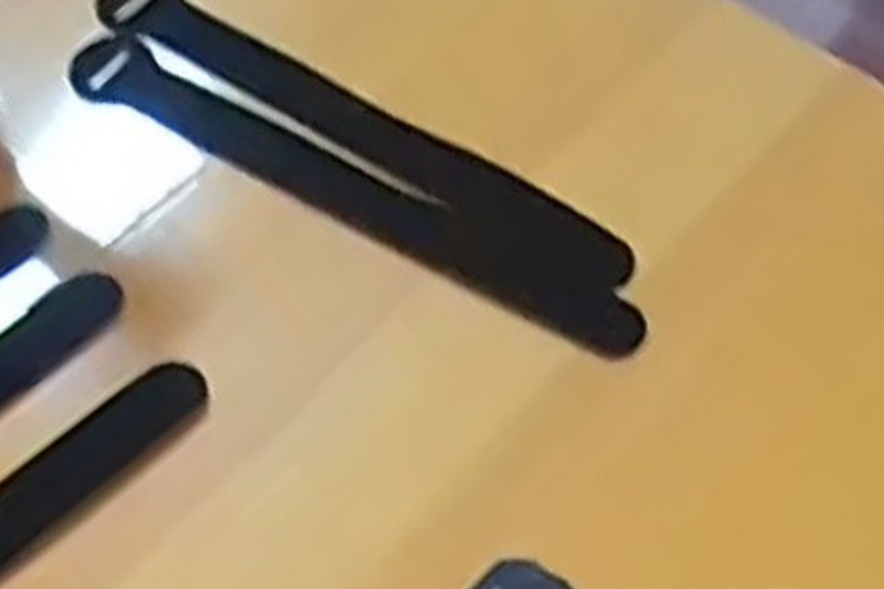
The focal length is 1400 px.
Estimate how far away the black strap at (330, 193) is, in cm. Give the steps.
Endpoints: (78, 51), (643, 335)
Physical span ≈ 19.2 cm
Span in pixels = √((643 - 78)² + (335 - 51)²) = 632 px
Depth = focal length × physical span / span in pixels = 1400 × 19.2 / 632 = 42.5 cm
